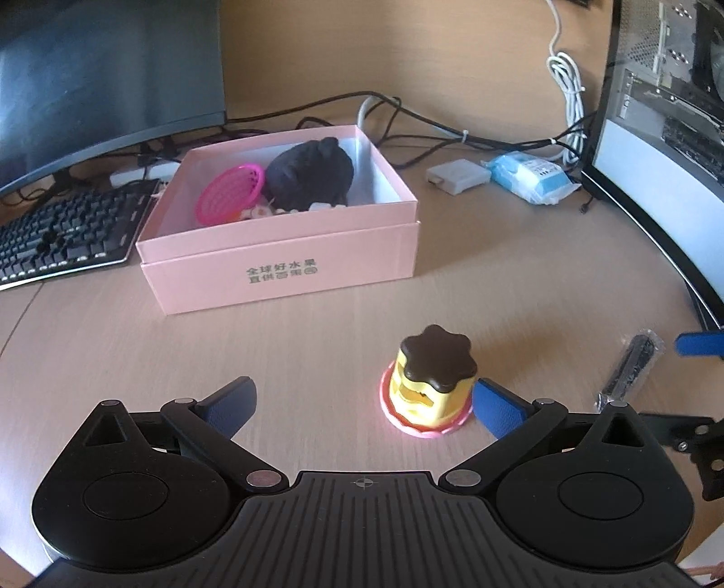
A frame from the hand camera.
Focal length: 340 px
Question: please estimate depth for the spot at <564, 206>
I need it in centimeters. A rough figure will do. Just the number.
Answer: 37

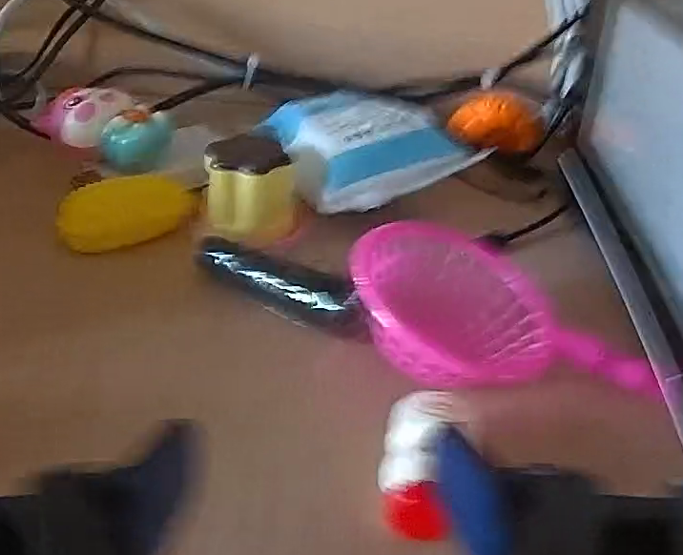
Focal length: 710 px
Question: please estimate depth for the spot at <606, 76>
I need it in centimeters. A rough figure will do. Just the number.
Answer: 36

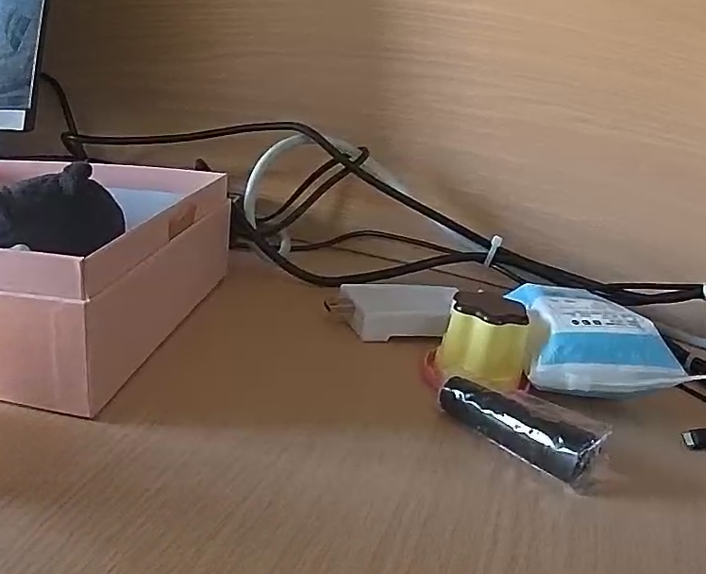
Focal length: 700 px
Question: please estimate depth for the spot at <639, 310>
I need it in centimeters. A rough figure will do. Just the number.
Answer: 46

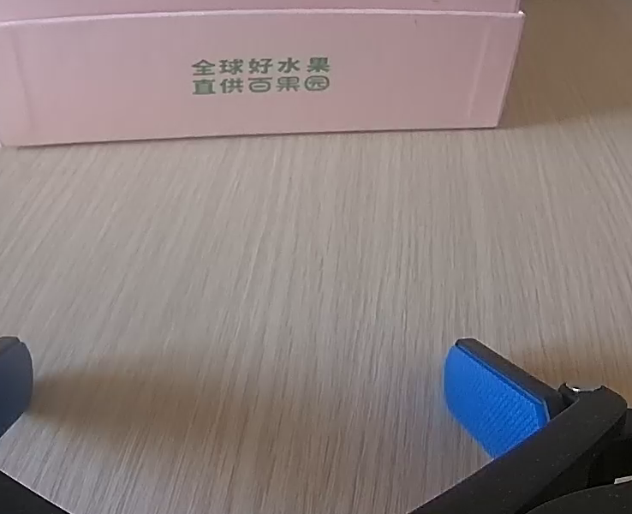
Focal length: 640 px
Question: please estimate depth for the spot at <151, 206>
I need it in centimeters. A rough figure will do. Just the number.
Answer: 20

